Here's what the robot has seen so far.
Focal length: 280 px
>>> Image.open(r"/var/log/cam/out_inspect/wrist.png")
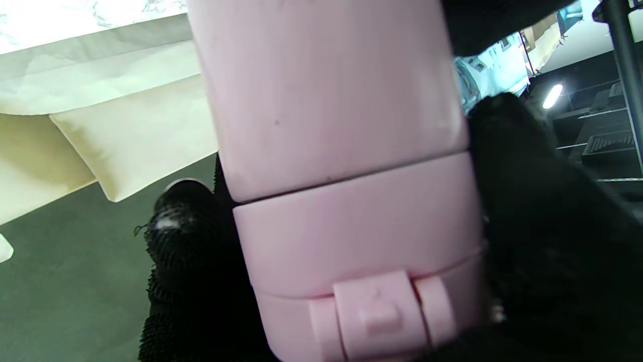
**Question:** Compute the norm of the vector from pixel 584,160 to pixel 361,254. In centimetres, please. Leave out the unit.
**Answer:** 449.5

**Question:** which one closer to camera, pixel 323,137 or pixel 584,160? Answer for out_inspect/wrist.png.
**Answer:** pixel 323,137

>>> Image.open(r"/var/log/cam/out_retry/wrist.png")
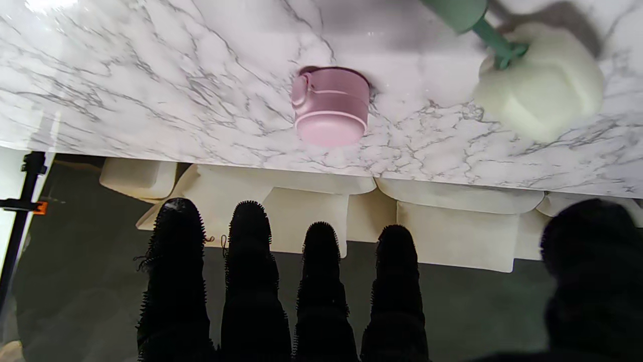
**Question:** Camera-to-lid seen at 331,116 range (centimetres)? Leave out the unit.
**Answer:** 21.6

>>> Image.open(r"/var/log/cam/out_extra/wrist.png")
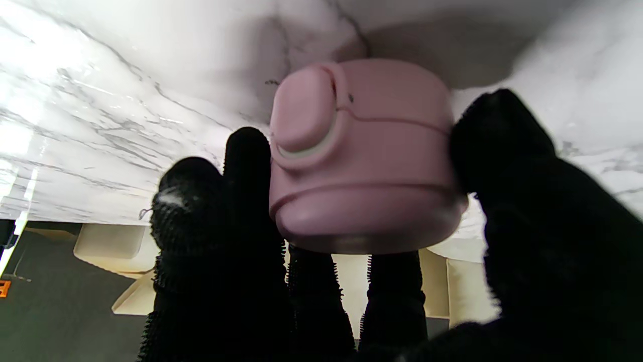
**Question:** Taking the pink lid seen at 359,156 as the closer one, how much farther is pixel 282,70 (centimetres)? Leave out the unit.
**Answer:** 2.2

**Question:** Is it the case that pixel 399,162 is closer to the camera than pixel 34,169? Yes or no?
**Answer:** Yes

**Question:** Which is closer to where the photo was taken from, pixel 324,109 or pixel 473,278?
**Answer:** pixel 324,109

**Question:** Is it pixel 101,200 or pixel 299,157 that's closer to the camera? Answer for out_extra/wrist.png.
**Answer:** pixel 299,157

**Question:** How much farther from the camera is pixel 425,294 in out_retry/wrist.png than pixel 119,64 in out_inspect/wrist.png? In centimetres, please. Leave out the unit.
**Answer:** 22.9

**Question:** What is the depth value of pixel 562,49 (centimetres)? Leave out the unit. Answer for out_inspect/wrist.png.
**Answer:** 388.2

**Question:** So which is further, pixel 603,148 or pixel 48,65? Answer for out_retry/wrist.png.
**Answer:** pixel 603,148

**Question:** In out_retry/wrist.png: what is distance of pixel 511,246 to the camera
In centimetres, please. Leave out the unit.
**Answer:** 68.5

